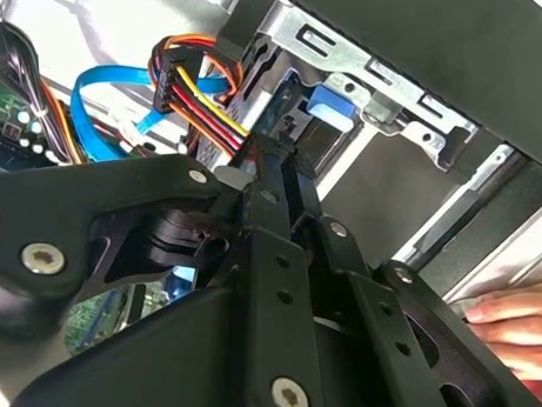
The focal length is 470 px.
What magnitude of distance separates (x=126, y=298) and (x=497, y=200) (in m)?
0.27

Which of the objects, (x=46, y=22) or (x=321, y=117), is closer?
(x=321, y=117)

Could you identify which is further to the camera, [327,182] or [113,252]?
[327,182]

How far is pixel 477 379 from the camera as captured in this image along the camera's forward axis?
0.10 meters

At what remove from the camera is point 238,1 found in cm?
13.2

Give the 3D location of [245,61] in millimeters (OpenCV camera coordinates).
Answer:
(-13, -69, 227)

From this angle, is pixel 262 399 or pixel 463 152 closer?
pixel 262 399

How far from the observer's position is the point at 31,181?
3.13 inches

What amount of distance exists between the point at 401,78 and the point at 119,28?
21.4 cm

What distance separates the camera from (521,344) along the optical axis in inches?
15.81

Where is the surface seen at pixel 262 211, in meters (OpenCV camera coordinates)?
(-0.002, 0.002, 0.112)

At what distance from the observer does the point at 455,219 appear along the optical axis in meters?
0.18

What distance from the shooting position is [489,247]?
7.16 inches

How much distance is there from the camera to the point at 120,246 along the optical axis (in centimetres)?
10.2

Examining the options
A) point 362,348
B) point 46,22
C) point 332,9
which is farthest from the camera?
point 46,22

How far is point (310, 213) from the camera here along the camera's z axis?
0.13 metres

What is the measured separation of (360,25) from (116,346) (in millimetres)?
110

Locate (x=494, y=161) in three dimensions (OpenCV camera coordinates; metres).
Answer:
(0.079, -0.015, 0.169)

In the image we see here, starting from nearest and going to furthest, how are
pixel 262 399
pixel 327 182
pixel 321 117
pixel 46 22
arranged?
1. pixel 262 399
2. pixel 321 117
3. pixel 327 182
4. pixel 46 22

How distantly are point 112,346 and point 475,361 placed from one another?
0.243 ft

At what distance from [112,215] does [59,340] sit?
0.084 feet

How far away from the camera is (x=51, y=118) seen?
0.24 m

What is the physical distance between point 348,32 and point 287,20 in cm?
1.8
